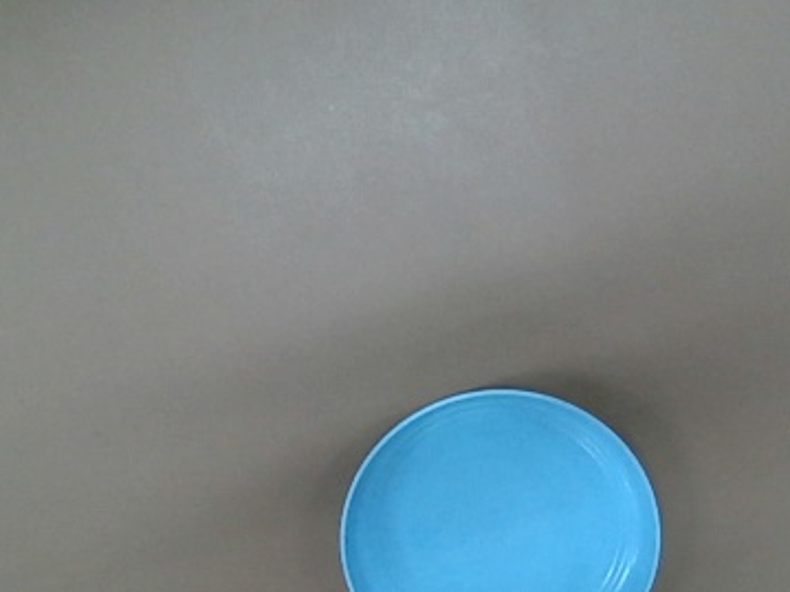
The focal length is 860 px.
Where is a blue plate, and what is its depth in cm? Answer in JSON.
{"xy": [500, 522], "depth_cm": 54.1}
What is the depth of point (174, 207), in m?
0.51
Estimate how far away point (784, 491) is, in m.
0.54
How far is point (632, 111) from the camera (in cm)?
50.1
